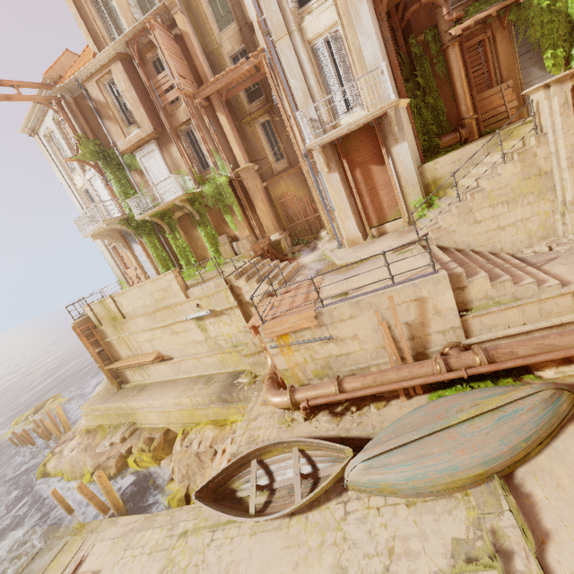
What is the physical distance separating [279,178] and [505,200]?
39.8 ft

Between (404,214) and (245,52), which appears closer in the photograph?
(404,214)

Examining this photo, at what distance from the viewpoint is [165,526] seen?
10070 millimetres

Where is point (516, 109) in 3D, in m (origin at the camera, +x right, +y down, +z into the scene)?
(9.59, -7.42, 12.02)

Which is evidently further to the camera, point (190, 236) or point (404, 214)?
point (190, 236)

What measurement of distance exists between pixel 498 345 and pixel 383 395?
337cm

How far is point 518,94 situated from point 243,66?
12284mm

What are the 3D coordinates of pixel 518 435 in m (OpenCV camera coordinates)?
(4.56, 2.92, 5.64)

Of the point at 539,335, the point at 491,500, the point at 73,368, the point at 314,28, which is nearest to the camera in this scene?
the point at 491,500

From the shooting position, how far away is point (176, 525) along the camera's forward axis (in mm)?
9836

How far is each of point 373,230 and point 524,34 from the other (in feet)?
31.3

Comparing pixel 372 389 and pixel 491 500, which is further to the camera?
pixel 372 389

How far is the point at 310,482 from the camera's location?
316 inches

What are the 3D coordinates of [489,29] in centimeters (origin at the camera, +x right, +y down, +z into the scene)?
(793, -1011, 1126)

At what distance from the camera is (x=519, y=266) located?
26.9 feet

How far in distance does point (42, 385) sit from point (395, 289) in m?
58.0

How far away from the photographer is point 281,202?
18328 millimetres

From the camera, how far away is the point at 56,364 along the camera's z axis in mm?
55875

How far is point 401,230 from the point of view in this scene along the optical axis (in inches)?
468

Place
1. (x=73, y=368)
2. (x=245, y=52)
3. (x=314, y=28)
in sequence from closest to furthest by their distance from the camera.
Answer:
(x=314, y=28) < (x=245, y=52) < (x=73, y=368)

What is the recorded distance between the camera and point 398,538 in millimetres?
5805

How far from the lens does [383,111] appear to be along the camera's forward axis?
994 centimetres

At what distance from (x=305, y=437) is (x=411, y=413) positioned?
10.9 ft
